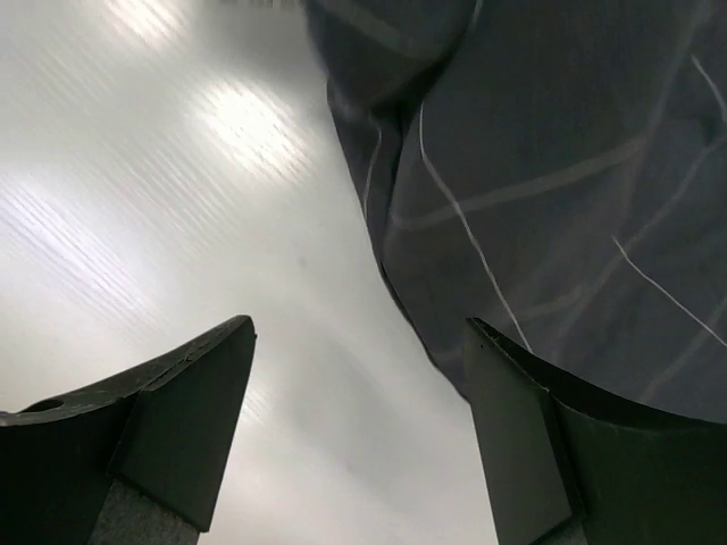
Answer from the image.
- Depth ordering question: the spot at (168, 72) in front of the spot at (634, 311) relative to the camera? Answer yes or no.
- Yes
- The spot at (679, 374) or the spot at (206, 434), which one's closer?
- The spot at (206, 434)
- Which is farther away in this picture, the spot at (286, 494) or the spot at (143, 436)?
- The spot at (286, 494)
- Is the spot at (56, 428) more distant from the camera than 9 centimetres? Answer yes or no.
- No
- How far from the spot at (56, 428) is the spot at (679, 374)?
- Around 34.5 centimetres
